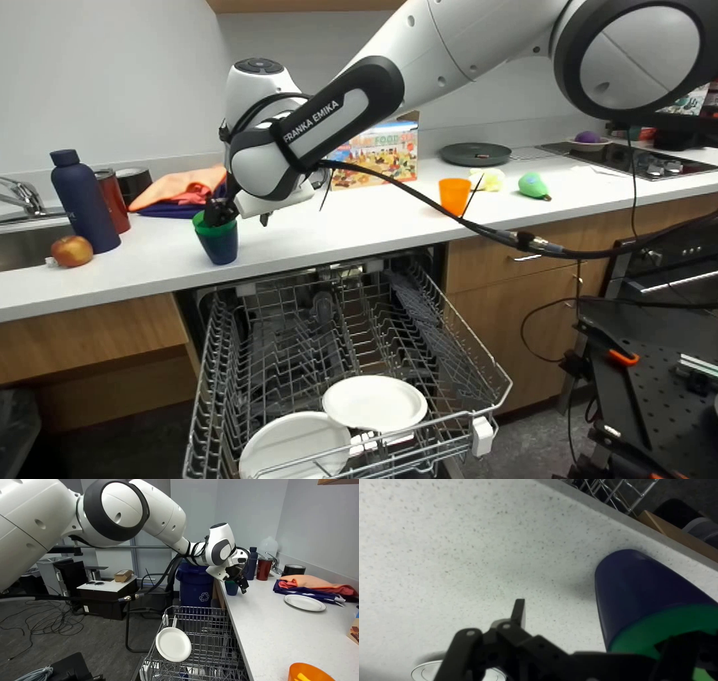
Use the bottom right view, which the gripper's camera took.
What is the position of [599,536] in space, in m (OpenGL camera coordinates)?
(0.051, 0.037, -0.173)

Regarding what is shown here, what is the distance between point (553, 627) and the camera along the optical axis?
275mm

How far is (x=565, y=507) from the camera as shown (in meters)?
0.153

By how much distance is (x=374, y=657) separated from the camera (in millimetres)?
316

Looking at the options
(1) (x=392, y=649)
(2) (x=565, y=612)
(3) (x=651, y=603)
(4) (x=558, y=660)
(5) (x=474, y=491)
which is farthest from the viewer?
(1) (x=392, y=649)

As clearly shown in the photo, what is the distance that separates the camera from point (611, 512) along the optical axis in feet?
0.561

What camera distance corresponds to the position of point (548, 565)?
0.193 m

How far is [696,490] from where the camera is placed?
41.65 inches

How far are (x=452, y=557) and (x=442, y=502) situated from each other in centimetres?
5.0

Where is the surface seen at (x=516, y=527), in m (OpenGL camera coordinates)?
(-0.018, 0.042, -0.163)

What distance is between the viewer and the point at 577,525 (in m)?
0.164

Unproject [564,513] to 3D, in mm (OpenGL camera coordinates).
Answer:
(19, 50, -157)

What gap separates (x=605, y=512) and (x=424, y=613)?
0.221 meters

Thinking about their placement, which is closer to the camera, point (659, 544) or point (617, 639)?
point (617, 639)

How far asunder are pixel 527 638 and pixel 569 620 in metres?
0.172

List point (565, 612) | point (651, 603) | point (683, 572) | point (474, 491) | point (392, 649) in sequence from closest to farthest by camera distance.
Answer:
point (651, 603) → point (474, 491) → point (683, 572) → point (565, 612) → point (392, 649)

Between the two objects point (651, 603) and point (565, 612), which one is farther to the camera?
point (565, 612)

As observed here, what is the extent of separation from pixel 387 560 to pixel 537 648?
0.167 meters

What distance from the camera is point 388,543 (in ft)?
0.548

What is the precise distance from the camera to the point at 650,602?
11.9cm

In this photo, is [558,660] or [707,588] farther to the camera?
[707,588]

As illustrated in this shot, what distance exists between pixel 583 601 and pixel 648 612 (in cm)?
12.4

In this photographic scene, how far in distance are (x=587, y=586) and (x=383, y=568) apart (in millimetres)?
196
